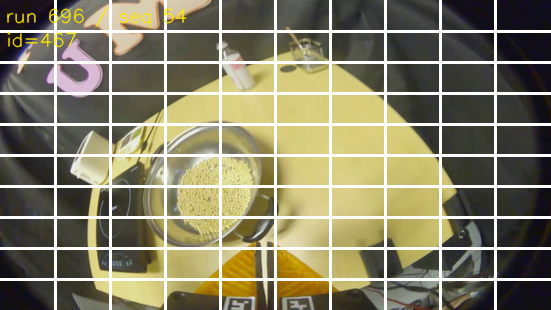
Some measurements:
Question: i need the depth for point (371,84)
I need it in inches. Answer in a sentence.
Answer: It's roughly 28.5 inches from the lens.

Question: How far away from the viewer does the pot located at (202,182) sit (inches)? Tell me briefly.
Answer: Maybe 14.0 inches.

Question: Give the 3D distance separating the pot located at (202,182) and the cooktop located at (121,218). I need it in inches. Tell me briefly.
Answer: roughly 10.3 inches

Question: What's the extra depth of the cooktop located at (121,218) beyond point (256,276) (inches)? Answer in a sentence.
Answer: The gap is 9.2 inches.

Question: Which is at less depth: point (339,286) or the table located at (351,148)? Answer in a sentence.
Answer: Pretty sure it's point (339,286).

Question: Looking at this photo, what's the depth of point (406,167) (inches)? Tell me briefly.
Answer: 10.3 inches.

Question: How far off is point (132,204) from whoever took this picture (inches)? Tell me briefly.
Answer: 13.3 inches.

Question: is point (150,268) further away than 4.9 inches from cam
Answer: yep

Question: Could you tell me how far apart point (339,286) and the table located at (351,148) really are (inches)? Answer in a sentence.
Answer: It's about 10.2 inches.

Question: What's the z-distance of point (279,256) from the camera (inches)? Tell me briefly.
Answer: Estimated at 4.3 inches.

